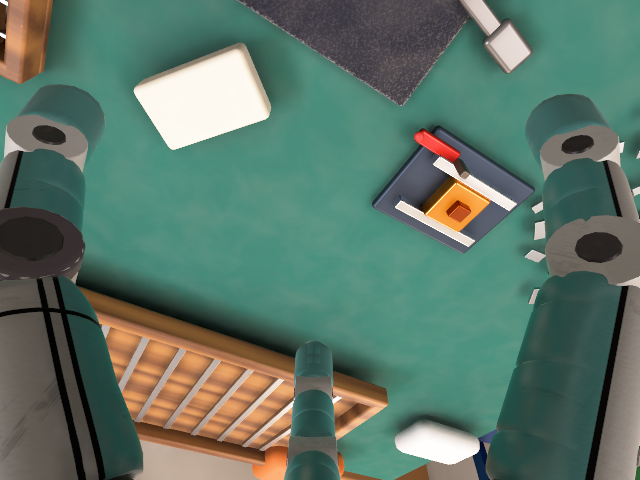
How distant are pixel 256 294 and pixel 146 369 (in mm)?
225

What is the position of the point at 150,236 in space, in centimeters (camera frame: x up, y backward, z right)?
(0.4, -46.2, -20.5)

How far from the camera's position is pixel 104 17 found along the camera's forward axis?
1.024ft

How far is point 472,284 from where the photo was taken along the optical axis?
1.695ft

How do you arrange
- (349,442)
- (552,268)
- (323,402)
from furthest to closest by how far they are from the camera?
1. (349,442)
2. (323,402)
3. (552,268)

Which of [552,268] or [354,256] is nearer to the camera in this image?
[552,268]

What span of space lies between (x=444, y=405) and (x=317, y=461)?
0.718 m

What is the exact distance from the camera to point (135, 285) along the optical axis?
0.518 m

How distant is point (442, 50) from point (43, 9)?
318mm

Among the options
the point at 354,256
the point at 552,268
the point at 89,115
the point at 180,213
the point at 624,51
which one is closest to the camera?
the point at 552,268

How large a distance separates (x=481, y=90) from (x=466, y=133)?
4.2 centimetres

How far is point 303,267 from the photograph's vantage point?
49.6cm

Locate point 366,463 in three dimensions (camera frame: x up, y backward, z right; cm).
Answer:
(-53.8, -92.1, 11.2)

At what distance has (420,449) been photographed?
2.463 feet

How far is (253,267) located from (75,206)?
429 mm

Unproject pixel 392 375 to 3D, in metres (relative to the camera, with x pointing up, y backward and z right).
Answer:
(-0.236, -0.665, 0.126)

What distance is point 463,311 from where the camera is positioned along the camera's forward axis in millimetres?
553

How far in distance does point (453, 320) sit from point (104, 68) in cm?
52.6

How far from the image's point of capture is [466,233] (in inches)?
17.22

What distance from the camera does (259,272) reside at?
50.2 cm

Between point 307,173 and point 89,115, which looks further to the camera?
point 307,173

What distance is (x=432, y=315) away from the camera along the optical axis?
1.835 ft

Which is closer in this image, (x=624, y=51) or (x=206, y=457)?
(x=624, y=51)
